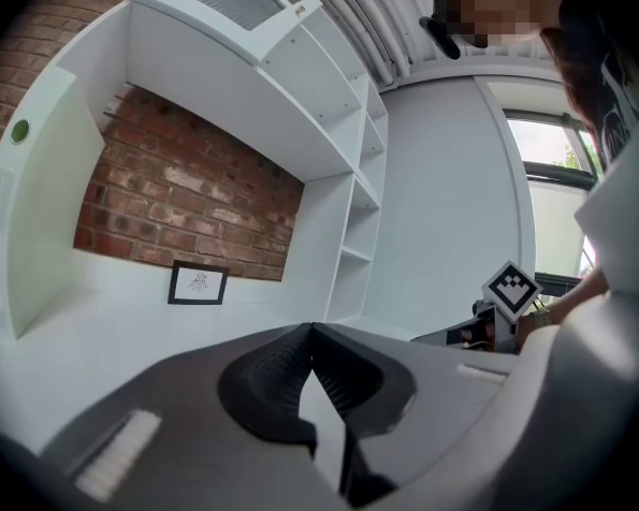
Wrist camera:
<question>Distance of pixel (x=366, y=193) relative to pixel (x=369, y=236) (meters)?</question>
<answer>Somewhere around 0.205m.</answer>
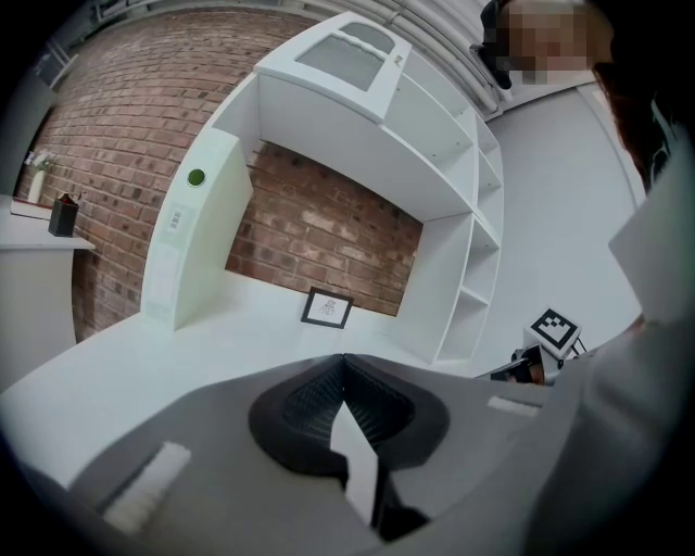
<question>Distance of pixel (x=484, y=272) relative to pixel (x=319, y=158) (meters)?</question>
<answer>Somewhere around 0.795m.</answer>
